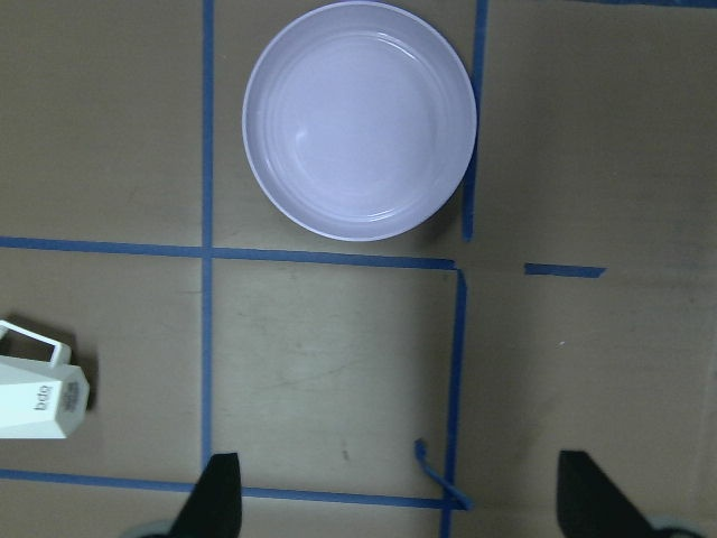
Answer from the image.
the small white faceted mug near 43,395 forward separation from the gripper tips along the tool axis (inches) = 11.2
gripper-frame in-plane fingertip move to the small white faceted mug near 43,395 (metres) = left: 0.290, down: 0.081
